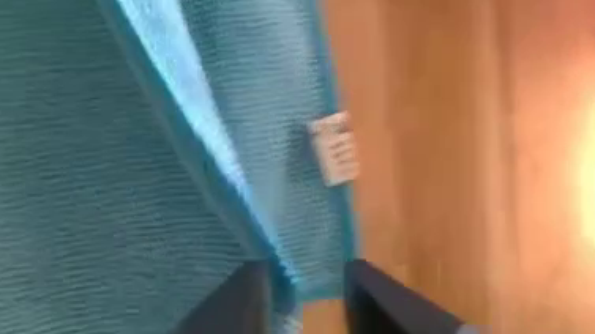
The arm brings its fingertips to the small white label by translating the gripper 15 mm to the right, 11 mm up and 66 mm forward.
